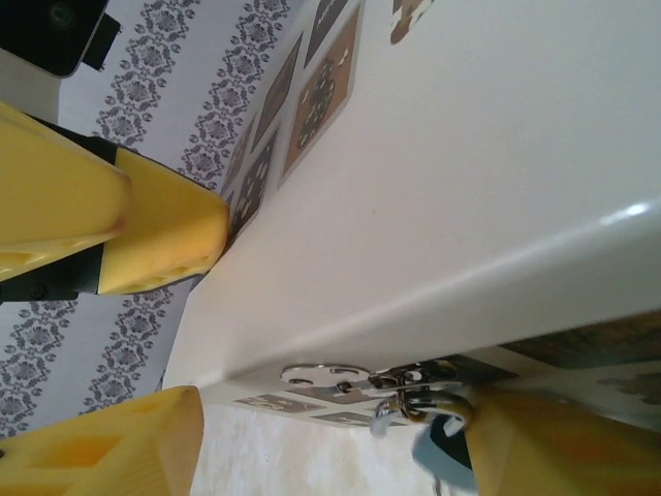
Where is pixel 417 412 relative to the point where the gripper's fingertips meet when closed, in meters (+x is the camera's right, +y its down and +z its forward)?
(0.020, 0.002, 0.001)

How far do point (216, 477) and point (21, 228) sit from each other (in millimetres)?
286

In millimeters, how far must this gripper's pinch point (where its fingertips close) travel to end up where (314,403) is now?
28

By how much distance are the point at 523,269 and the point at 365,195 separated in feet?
0.103

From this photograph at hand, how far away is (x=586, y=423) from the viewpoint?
2.83 inches

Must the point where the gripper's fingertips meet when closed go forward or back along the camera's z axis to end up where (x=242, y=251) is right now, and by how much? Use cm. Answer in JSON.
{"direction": "forward", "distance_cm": 2.8}

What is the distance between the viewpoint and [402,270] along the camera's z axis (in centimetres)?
5.0

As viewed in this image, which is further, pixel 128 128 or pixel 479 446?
pixel 128 128

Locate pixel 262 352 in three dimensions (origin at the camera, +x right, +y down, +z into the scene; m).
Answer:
(-0.013, 0.020, 0.079)

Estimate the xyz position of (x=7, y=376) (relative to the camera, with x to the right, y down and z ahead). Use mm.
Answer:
(-505, 194, 628)

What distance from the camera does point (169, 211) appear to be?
0.143 meters

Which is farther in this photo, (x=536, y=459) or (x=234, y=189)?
(x=234, y=189)

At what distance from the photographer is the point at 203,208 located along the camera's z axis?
139 millimetres

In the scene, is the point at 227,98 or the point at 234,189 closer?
the point at 234,189

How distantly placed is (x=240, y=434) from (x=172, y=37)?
0.618 meters

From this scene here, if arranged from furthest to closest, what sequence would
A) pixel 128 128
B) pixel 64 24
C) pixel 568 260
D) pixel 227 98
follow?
pixel 227 98
pixel 128 128
pixel 64 24
pixel 568 260

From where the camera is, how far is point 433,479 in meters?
0.135

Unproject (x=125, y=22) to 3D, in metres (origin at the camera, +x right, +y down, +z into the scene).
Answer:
(-0.315, -0.353, 0.617)

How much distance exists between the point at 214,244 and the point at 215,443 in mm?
267

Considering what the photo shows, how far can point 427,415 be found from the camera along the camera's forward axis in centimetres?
9.7

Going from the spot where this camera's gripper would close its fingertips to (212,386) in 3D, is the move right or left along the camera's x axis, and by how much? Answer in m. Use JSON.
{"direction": "left", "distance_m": 0.033}

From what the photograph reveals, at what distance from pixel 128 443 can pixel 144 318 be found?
691mm

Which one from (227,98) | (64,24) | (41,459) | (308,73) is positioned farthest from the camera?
(227,98)

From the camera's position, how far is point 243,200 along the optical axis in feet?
0.489

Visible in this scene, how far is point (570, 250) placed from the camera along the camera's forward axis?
0.032m

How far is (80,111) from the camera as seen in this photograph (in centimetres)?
61.3

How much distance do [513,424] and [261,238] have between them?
0.070 m
